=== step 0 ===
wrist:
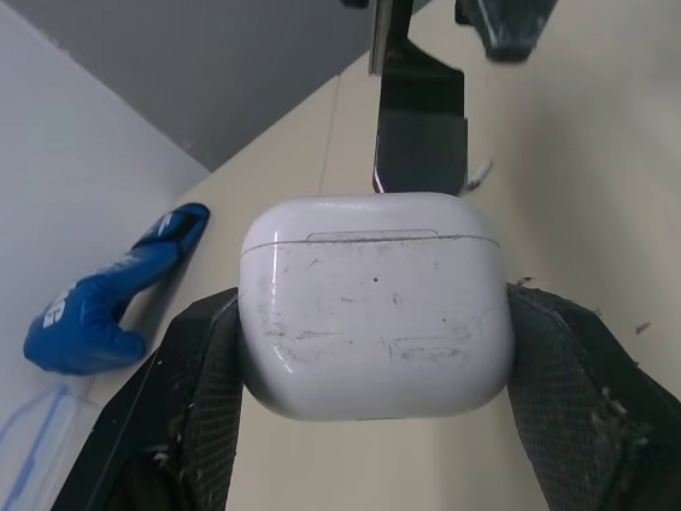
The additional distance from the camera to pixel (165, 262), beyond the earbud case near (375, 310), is 52 cm.
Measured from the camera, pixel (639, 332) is 20 cm away.
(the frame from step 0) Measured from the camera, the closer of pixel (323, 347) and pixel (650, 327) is pixel (323, 347).
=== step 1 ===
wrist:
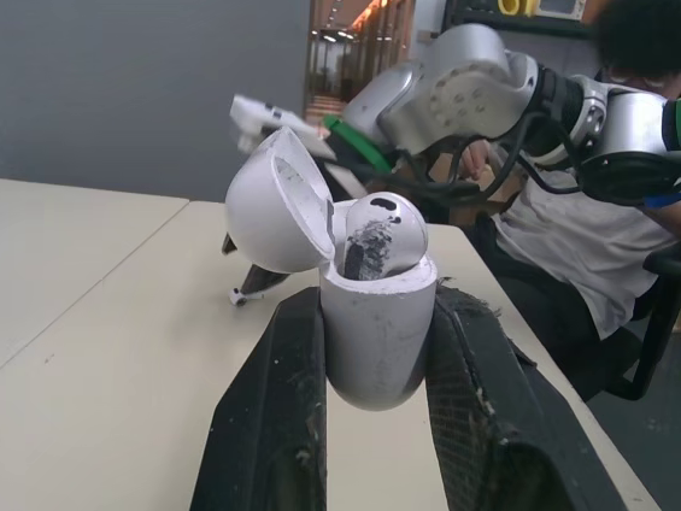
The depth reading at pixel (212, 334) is 36 cm.
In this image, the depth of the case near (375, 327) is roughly 8 cm.
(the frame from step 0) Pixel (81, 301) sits 51 cm from the camera.
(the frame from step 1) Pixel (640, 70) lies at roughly 89 cm from the camera.
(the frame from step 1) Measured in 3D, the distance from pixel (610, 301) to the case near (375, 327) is 113 cm.
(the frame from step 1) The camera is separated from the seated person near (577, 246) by 105 cm.
